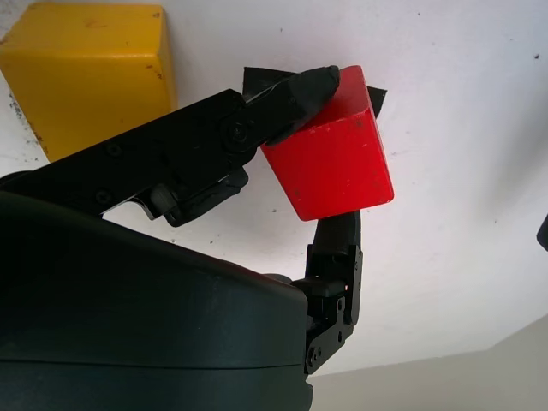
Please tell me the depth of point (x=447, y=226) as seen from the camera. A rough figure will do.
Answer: 33 centimeters
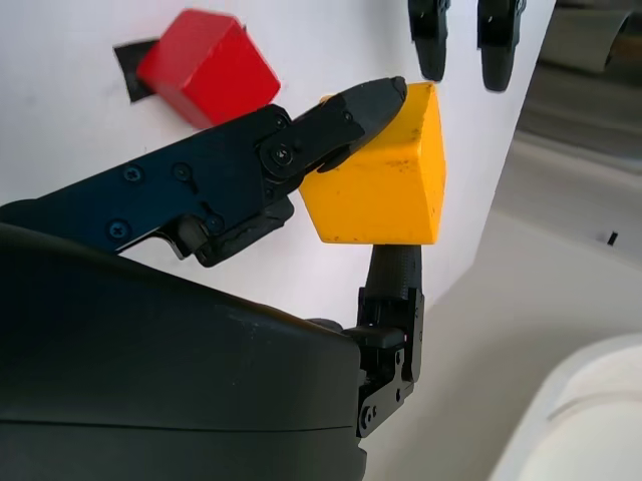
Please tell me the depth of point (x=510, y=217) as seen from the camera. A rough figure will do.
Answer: 142 centimeters
